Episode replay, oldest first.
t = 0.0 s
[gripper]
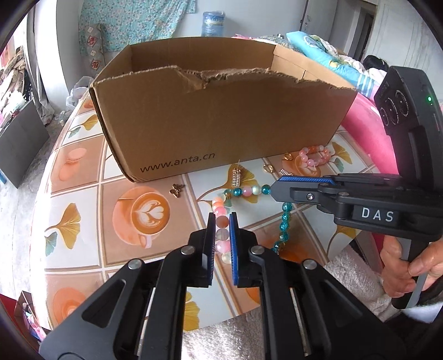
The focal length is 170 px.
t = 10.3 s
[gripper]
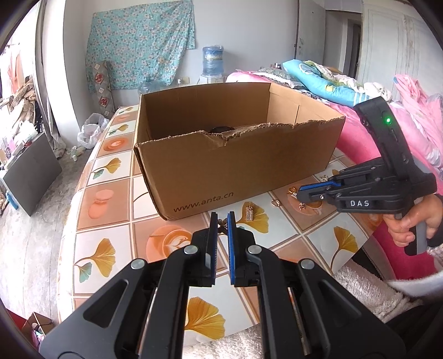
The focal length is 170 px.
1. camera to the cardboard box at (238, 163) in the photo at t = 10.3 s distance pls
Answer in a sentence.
That's 7.2 in.
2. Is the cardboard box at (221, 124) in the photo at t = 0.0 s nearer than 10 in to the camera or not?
Yep
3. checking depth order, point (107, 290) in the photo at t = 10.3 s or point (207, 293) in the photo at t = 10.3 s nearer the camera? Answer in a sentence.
Point (107, 290) in the photo at t = 10.3 s is closer.
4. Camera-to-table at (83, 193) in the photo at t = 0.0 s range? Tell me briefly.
Approximately 5.8 in.
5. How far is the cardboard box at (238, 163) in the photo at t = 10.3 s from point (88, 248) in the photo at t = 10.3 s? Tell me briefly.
approx 8.8 in
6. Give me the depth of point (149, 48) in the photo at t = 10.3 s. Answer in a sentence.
It's about 56.2 in away.
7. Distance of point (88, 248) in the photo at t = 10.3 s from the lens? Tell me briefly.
6.2 in from the camera.
